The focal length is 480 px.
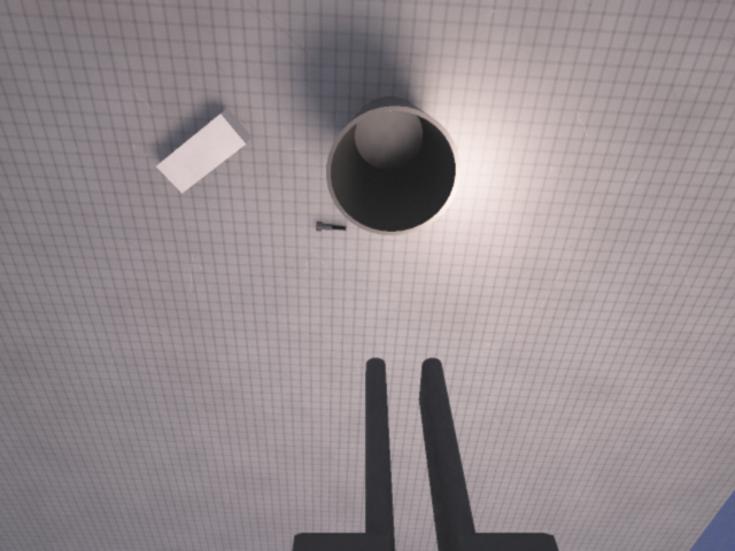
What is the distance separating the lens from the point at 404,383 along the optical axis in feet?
1.824

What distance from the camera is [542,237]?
454 mm

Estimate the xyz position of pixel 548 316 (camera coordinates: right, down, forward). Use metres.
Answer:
(0.191, 0.043, 0.503)

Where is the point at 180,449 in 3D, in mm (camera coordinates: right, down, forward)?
(-243, 227, 620)

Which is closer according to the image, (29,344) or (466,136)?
(466,136)

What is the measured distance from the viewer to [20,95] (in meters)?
0.390

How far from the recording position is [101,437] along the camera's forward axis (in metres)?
0.610

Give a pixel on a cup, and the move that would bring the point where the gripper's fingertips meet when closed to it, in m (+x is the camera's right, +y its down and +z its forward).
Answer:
(393,168), offset (0.014, -0.120, 0.299)

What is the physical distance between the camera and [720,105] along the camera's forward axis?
389 mm

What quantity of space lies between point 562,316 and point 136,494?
61.9 cm

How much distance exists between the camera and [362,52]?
1.216 feet

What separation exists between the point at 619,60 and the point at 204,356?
489mm

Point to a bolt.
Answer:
[329, 226]

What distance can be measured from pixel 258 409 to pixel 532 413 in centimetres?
33.3

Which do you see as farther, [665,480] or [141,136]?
[665,480]

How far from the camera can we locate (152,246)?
46.2 cm

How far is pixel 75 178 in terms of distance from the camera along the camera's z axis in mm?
427

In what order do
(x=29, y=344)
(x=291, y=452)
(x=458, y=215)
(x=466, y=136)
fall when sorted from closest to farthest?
(x=466, y=136), (x=458, y=215), (x=29, y=344), (x=291, y=452)

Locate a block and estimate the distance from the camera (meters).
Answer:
(204, 150), 0.391 meters

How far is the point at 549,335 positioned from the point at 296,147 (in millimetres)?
330
